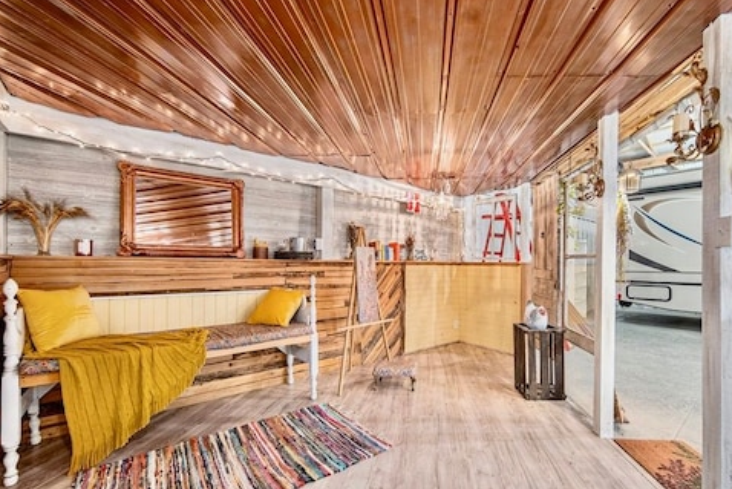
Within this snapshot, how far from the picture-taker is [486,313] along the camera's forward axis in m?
5.17

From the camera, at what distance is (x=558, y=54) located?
2.06m

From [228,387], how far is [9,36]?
2890mm

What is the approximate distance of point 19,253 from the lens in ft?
10.6

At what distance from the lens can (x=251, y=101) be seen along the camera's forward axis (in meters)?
2.95

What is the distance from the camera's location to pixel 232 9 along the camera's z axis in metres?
1.91

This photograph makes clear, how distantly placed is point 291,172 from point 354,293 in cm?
159

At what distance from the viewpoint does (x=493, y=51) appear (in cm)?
209

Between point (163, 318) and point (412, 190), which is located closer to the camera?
point (163, 318)

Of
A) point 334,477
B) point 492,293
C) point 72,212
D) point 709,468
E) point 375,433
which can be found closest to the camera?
point 709,468

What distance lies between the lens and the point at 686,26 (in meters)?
1.68

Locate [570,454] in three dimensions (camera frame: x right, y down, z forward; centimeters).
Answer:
(139, 142, 230)

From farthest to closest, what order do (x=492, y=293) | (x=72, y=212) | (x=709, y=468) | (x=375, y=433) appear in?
(x=492, y=293) > (x=72, y=212) > (x=375, y=433) > (x=709, y=468)

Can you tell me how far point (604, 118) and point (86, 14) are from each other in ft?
10.6

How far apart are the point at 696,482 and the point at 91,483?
11.6 ft

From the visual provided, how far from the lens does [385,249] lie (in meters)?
5.27

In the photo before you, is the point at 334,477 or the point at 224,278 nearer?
the point at 334,477

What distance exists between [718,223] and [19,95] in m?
4.55

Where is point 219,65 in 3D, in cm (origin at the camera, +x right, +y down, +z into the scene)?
(-86, -108, 243)

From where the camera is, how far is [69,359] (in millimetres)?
2454

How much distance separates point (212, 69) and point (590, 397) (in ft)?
13.4

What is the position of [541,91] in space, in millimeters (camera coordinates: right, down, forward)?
(1222, -1044, 2497)

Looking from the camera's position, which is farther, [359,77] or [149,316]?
[149,316]
